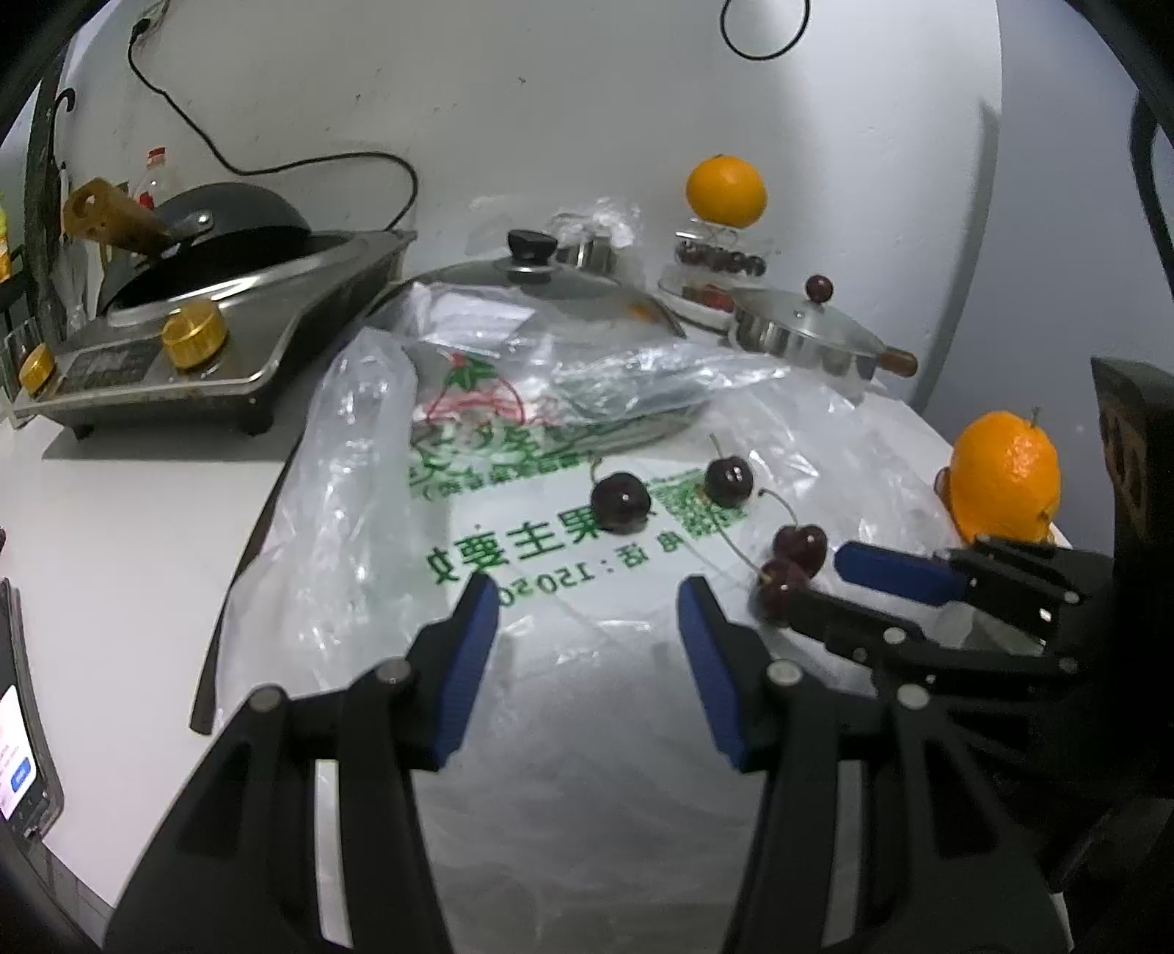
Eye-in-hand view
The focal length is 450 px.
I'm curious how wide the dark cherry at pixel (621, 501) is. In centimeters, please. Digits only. 2.8
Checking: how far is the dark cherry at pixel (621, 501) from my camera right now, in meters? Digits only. 0.204
